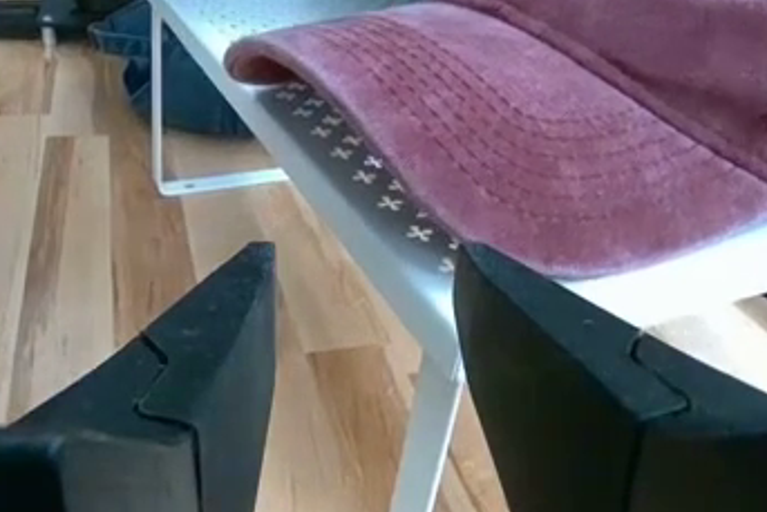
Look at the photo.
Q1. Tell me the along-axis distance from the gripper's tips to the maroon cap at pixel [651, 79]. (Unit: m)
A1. 0.104m

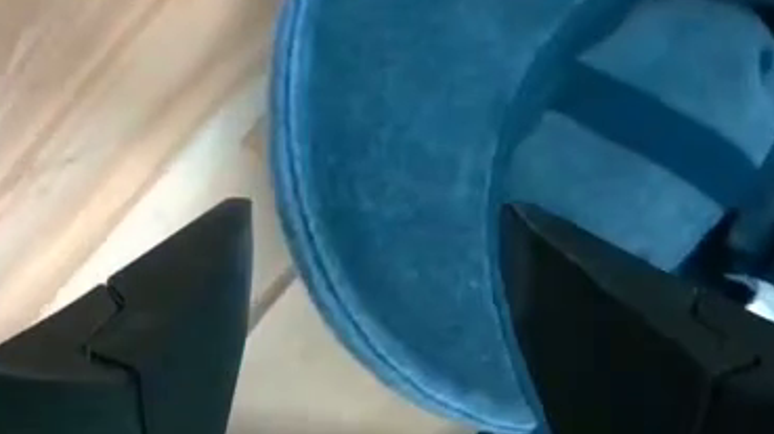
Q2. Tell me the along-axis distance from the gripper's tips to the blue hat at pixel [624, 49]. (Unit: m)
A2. 0.088m

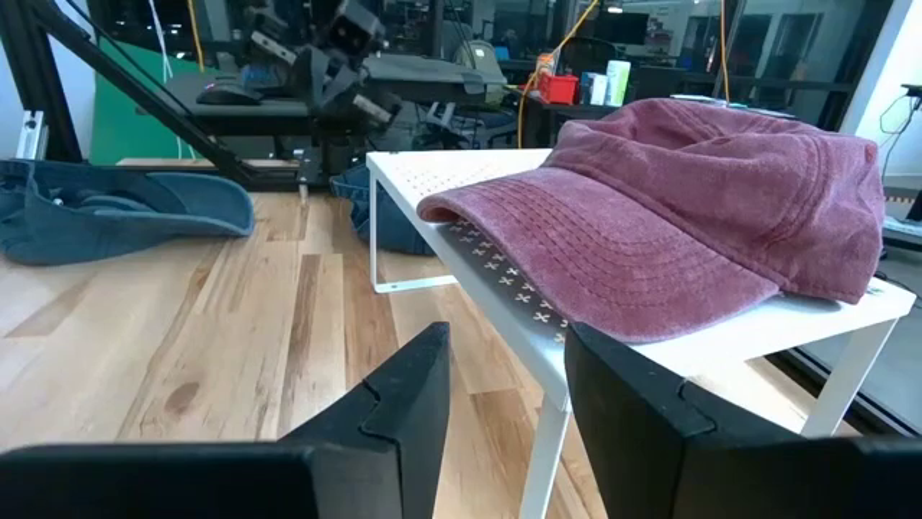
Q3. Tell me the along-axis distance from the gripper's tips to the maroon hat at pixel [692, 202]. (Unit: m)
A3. 0.106m

